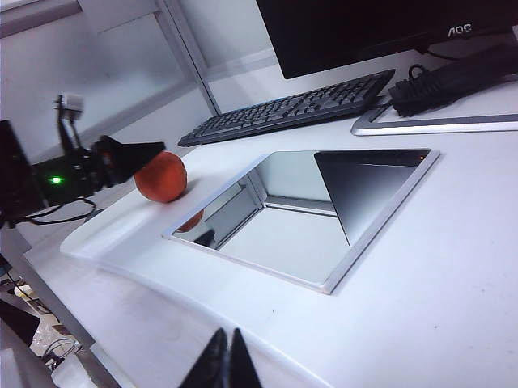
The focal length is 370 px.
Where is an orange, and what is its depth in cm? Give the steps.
Position in the image: (159, 177)
Endpoints: (145, 196), (183, 163)
Apparent span = sqrt((183 - 145)**2 + (196 - 163)**2) = 50 px
Actual span ~ 7.3 cm
Distance from the camera = focal length * actual span / apparent span = 370 * 7.3 / 50 = 54.0 cm
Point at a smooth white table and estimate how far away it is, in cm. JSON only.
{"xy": [422, 267], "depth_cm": 25.0}
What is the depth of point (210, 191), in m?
0.52
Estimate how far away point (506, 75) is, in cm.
45.0
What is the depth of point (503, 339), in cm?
18.7
